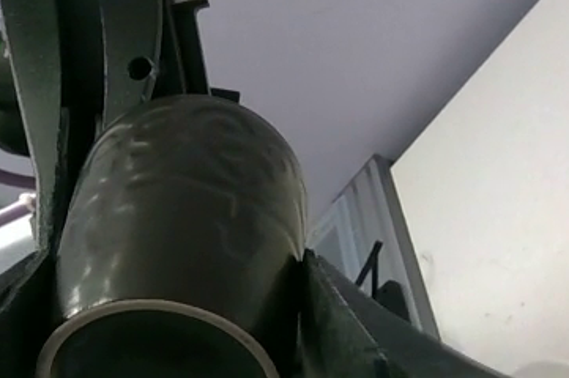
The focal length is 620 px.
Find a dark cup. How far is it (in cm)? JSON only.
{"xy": [164, 372], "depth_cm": 11.6}
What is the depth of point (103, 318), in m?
0.111
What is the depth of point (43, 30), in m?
0.211
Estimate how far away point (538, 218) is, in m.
0.506
